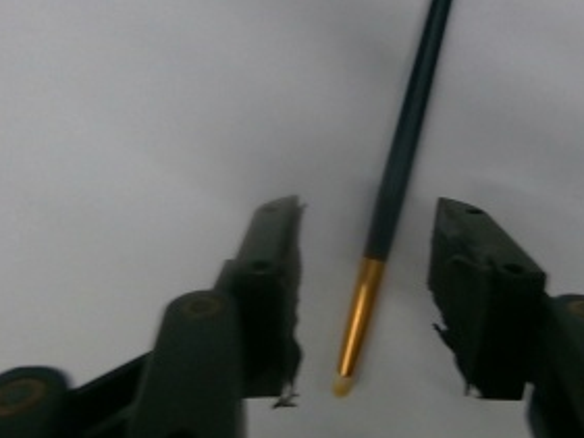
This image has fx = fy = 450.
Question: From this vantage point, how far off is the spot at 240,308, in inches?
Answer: ~2.9 in

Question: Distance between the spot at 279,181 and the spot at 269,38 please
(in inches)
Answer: ~1.7 in

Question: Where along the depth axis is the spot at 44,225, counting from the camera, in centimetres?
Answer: ~14.5 cm

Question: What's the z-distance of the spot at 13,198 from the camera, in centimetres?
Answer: ~14.5 cm

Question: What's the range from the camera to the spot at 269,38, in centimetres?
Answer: ~13.6 cm

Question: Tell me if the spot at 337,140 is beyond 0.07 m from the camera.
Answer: yes

